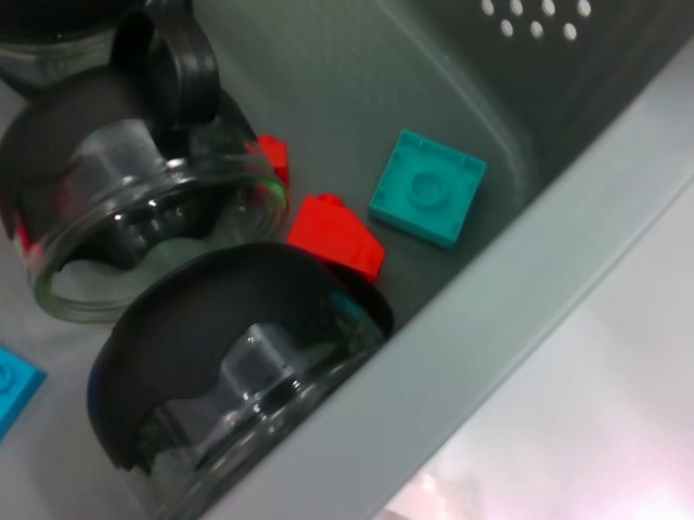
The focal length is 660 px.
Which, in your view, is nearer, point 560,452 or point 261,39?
point 560,452

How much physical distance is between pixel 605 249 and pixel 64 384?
7.43 inches

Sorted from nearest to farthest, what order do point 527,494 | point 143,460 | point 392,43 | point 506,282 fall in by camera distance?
1. point 506,282
2. point 143,460
3. point 527,494
4. point 392,43

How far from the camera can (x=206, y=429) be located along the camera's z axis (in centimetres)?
14.2

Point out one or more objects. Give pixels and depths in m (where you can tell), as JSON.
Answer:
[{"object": "blue block", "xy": [14, 386]}, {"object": "storage bin", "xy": [488, 358], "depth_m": 0.068}, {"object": "teal block", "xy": [429, 190], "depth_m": 0.232}]

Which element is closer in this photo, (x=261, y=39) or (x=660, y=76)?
(x=660, y=76)

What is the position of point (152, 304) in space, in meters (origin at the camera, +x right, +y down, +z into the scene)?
(-0.043, 0.009, 0.152)

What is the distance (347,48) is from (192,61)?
0.121 metres

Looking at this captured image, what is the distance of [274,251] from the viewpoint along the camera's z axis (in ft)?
0.542

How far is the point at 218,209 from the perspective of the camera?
0.222 m

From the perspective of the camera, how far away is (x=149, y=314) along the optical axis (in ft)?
0.493

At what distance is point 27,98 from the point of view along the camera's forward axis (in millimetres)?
233

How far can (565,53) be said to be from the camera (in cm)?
20.6

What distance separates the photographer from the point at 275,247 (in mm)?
167

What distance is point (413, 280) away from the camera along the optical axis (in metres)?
0.228

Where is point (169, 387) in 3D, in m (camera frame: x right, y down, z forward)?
(-0.037, 0.027, 0.144)

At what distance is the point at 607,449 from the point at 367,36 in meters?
0.172

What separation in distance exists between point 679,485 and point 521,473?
5.1 centimetres
